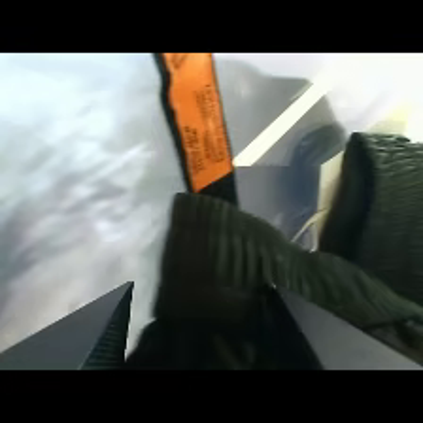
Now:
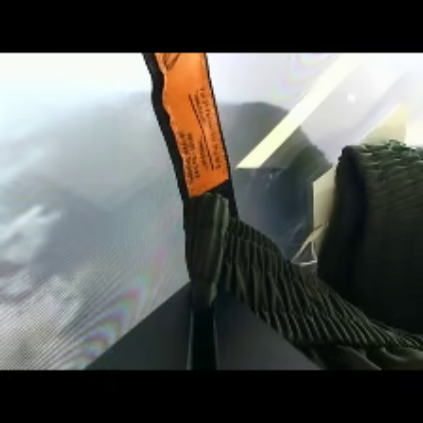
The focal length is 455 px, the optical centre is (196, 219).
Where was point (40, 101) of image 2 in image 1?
[69, 78]
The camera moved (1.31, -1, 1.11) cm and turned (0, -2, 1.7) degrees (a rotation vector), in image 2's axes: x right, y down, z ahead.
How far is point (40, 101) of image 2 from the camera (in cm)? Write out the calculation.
Match in image 1: (69, 78)
Lens distortion: small
With the camera's turn undone = (69, 78) rotated by (0, 2, -1.7) degrees = (82, 83)
Parallax in x = 82 - 40 = 42 px
Pixels from centre = 82 - 196 = -114 px
Depth = (focal length * move right - pixels from centre * move ahead) / parallax = (455 * 1.31 - (-114) * 1.11) / 42 = (596.05 - (-126.54)) / 42 = 722.59 / 42 = 17.2 cm
